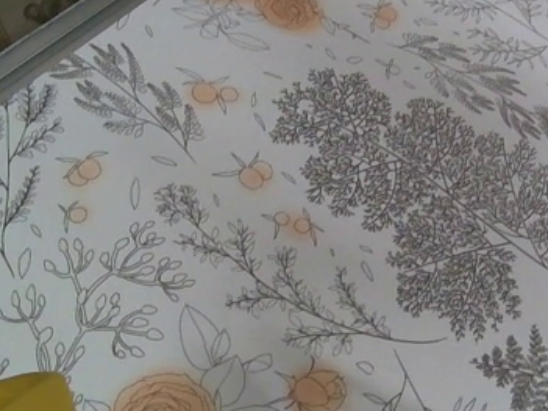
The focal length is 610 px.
depth of point (x=366, y=7) (m): 0.313
shallower of point (x=130, y=316) and point (x=464, y=27): point (x=130, y=316)
sensor-to-point (x=131, y=183) distance (m): 0.262
depth at point (x=241, y=183) (m): 0.265
depth at point (x=375, y=327) (m): 0.242
